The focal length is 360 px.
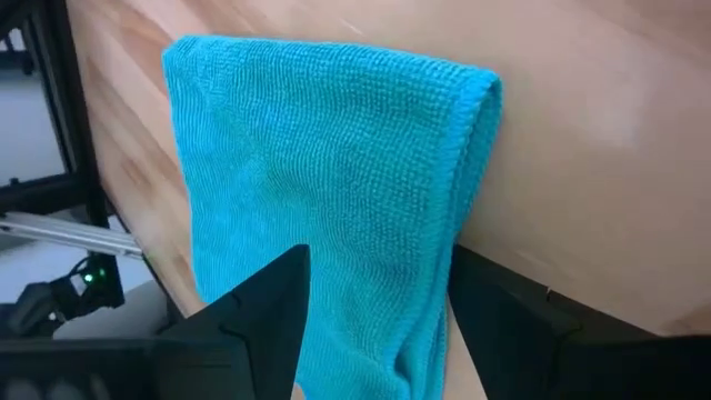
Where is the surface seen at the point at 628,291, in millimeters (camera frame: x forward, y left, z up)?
(68, -52, -18)

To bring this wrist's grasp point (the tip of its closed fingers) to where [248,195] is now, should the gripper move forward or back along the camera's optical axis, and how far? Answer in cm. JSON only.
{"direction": "forward", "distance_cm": 3.5}

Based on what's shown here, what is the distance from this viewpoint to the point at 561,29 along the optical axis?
61 mm

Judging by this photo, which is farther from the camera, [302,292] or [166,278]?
[166,278]

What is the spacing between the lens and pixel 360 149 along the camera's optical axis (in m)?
0.093

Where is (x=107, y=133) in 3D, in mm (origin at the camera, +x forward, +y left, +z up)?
(308, 212, 55)

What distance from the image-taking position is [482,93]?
69 millimetres

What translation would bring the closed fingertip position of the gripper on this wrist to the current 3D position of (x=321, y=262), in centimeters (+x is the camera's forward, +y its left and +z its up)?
(1.3, 2.1, -0.3)

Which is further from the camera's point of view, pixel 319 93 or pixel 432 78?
pixel 319 93

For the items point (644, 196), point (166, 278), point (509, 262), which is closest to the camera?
point (644, 196)

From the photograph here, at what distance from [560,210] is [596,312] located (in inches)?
0.78

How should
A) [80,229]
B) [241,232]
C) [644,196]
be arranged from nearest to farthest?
1. [644,196]
2. [241,232]
3. [80,229]

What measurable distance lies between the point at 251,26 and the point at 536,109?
9.7 centimetres

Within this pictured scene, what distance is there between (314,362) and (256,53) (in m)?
0.120

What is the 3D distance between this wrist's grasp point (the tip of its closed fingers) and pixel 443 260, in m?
0.024

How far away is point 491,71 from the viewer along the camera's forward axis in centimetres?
7.1

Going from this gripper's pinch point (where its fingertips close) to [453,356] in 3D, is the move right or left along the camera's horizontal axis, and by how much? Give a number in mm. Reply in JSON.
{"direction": "right", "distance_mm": 19}

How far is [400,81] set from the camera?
0.079 metres

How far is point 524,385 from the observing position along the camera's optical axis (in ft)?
0.226

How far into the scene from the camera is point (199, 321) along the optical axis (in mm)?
62

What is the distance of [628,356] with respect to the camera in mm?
47

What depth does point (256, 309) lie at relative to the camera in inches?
2.63

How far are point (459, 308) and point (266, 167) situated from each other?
0.077 meters

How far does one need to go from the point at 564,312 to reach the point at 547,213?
0.064 ft

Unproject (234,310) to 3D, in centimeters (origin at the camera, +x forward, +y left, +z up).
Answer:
(6.6, 2.2, -2.1)

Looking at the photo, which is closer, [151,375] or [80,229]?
[151,375]

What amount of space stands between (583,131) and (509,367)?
0.160ft
